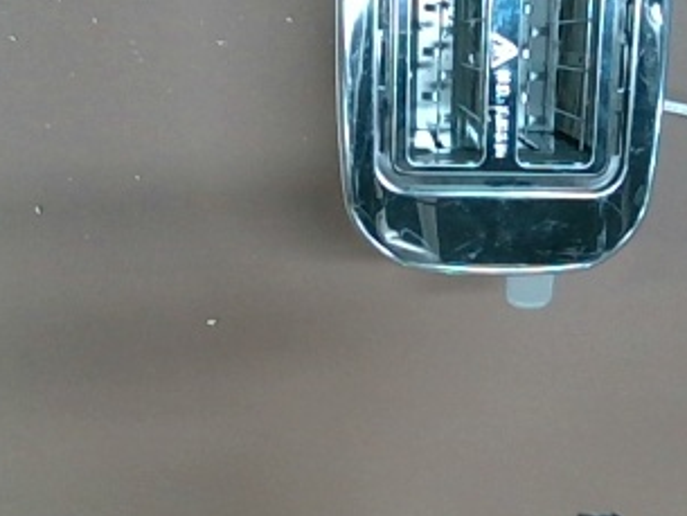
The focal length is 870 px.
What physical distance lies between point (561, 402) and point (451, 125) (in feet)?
0.815

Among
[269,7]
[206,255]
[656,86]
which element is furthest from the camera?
[206,255]

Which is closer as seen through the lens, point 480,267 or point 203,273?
point 480,267

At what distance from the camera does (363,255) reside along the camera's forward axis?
0.611 meters

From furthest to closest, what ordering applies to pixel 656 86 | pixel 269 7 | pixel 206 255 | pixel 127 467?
pixel 127 467
pixel 206 255
pixel 269 7
pixel 656 86

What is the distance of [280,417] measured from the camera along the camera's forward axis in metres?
0.643

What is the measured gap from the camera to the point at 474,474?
0.645 m

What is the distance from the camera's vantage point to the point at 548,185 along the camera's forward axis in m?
0.413

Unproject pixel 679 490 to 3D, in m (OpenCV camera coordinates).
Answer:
(0.247, 0.170, 0.639)

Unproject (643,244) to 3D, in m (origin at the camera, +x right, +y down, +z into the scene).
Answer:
(0.208, -0.010, 0.597)

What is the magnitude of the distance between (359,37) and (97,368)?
353 millimetres

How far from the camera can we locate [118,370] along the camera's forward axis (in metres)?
0.641

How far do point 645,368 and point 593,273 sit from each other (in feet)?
0.264

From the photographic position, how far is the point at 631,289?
60.5 centimetres

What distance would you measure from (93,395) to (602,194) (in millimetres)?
407

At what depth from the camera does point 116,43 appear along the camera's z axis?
585 mm

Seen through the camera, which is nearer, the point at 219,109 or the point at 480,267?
the point at 480,267

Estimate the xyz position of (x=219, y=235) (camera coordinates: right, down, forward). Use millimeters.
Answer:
(-86, -16, 613)

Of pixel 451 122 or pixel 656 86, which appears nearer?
pixel 656 86

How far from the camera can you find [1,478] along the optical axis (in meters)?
0.666

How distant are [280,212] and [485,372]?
185 mm

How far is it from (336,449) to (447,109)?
11.06 inches

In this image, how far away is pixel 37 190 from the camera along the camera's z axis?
2.009 feet
